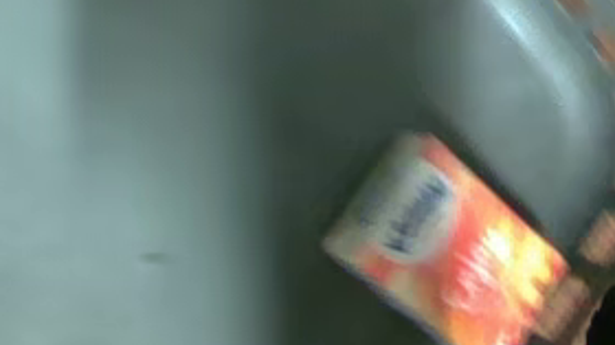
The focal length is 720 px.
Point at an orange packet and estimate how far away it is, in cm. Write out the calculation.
Location: (431, 238)
Endpoints: (365, 183), (535, 319)
Size in pixels = sqrt((535 - 365)^2 + (319 - 183)^2) = 218 px
True size ≈ 7.6 cm
Depth = focal length * true size / size in pixels = 720 * 7.6 / 218 = 25.1 cm
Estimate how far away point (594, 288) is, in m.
0.26
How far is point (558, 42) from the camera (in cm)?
29.4
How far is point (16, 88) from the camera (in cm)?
23.5
